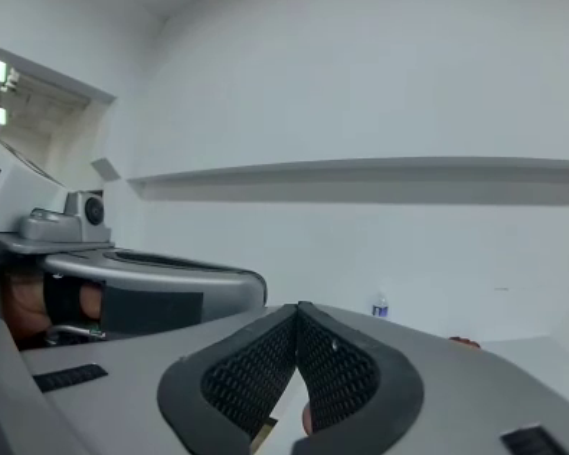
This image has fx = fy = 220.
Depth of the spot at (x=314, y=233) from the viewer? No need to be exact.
I'd say 89 cm.
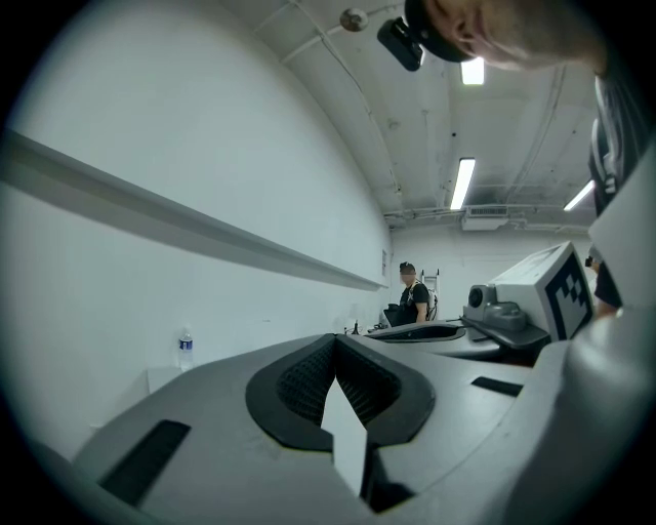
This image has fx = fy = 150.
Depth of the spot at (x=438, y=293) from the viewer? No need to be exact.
I'd say 295 cm.
